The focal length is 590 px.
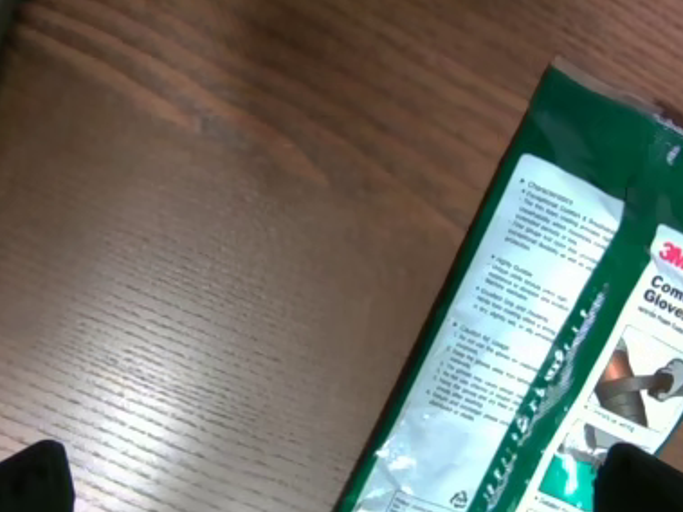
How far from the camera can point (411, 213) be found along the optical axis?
0.840 feet

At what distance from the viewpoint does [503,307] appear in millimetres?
255

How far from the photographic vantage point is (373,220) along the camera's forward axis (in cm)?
25.4

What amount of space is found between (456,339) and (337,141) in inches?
3.91

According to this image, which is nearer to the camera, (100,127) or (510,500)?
(100,127)

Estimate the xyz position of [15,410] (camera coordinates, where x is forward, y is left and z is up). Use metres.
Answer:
(0.243, 0.139, -0.066)

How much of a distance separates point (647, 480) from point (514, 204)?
0.187 meters

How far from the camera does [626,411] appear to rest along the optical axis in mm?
262

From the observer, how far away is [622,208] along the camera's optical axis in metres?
0.256

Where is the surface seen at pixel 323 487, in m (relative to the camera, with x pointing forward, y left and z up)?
(0.265, 0.008, -0.106)

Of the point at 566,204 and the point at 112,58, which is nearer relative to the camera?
the point at 112,58

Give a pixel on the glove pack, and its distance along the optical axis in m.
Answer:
(595, 375), 0.259 m

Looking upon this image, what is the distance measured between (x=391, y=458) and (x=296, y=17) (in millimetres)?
192

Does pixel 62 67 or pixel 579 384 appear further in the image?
pixel 579 384

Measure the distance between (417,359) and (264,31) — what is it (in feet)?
0.499

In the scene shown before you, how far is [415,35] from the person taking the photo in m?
0.248

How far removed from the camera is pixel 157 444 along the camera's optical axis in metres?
0.253

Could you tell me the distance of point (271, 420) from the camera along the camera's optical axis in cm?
25.8
